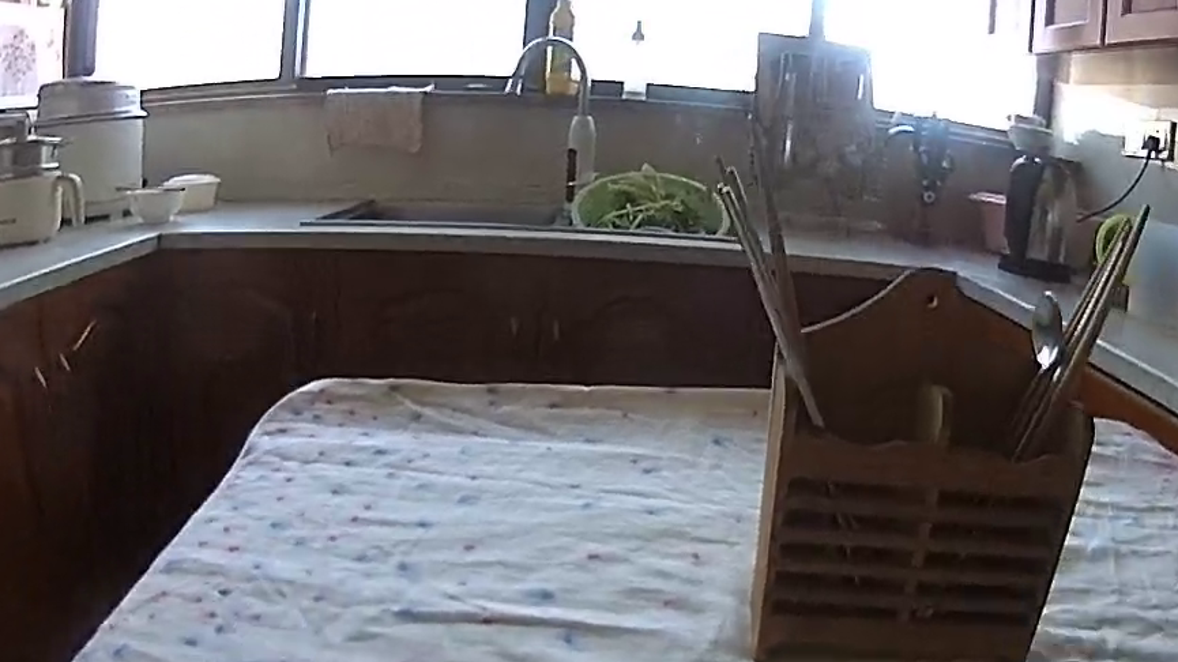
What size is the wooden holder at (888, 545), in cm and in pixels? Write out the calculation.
True size ≈ 19.0 cm
Edge pixels: (907, 657), (947, 274)
Apparent size = sqrt((947 - 907)^2 + (657 - 274)^2) = 385 px
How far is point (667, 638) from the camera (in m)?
0.40
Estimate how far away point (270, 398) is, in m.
1.40
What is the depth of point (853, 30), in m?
1.93
